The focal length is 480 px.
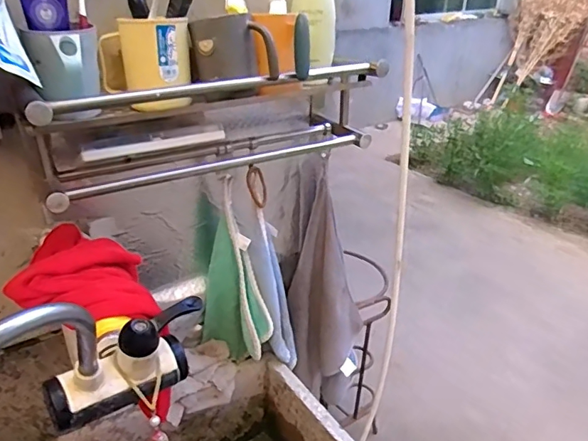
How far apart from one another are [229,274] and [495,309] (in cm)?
225.9

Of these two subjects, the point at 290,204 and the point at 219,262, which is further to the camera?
the point at 290,204

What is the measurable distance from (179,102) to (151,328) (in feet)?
0.99

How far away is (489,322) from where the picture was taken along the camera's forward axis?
2.56 m

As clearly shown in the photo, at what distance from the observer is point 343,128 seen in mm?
822

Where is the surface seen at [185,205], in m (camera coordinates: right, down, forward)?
(-0.182, -0.023, 0.791)

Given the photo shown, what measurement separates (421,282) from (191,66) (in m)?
2.37

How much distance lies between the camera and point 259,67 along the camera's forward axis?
0.66 metres

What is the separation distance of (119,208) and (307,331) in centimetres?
46.1

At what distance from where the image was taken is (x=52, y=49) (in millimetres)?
515

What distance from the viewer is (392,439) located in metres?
1.82

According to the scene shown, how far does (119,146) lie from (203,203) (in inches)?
9.03

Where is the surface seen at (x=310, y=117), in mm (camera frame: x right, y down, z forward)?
(26, -178, 871)

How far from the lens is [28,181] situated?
62.9 centimetres

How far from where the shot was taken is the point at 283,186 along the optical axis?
89.2 cm

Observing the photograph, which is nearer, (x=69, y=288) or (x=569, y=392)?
(x=69, y=288)

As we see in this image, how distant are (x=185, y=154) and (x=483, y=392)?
187.0 centimetres

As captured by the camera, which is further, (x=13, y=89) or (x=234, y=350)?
(x=234, y=350)

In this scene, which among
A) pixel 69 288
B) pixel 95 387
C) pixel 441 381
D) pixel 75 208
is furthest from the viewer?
pixel 441 381

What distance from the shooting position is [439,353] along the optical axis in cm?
220.7

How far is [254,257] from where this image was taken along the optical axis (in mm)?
825

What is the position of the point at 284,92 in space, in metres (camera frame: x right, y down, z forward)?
(-0.016, -0.176, 0.686)

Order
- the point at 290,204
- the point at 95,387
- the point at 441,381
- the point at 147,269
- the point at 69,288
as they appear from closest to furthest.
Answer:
the point at 95,387, the point at 69,288, the point at 147,269, the point at 290,204, the point at 441,381
